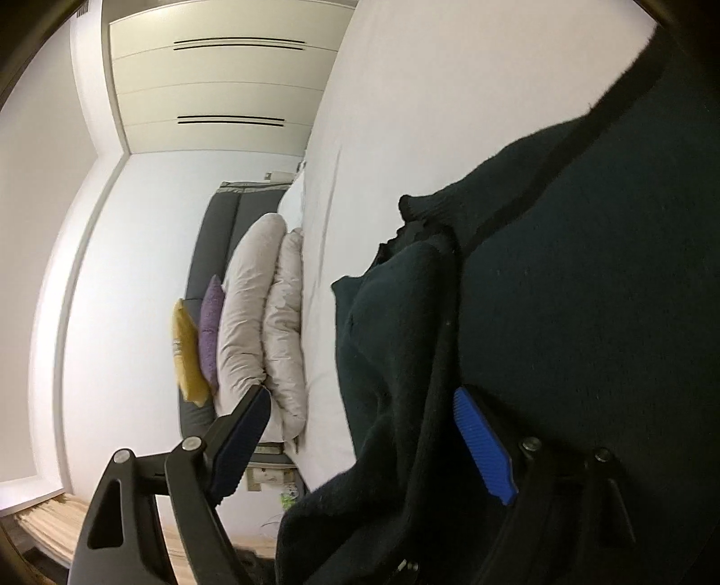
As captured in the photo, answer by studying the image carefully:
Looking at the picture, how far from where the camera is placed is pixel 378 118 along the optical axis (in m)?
0.328

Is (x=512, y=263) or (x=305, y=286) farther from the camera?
(x=305, y=286)

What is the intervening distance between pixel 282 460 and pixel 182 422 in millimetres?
670

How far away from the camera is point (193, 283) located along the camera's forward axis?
5.212 ft

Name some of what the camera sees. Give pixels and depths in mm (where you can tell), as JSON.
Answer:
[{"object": "purple cushion", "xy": [209, 333], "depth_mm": 927}, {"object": "folded beige duvet", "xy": [265, 315], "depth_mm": 911}, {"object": "garment", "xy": [585, 315]}, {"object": "grey headboard", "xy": [225, 216], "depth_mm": 1767}, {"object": "yellow cushion", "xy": [184, 355], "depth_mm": 918}]

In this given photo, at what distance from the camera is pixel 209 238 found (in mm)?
1701

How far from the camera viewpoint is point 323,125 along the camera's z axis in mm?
885

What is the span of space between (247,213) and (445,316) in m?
2.009

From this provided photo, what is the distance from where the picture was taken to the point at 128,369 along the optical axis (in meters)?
1.370

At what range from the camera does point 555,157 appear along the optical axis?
3.07 inches

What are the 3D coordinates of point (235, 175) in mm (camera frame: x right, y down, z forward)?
(-1097, -1181, 2027)

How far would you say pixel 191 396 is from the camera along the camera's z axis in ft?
3.055

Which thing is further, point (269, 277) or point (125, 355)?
point (125, 355)

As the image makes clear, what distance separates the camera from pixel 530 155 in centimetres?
8.9

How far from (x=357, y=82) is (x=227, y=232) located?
1589 mm

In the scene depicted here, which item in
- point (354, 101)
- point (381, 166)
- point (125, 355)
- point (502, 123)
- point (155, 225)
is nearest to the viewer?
point (502, 123)

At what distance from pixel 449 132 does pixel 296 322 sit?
2.737 feet

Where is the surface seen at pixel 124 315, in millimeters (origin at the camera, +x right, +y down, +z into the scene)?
(-1695, 35, 1447)
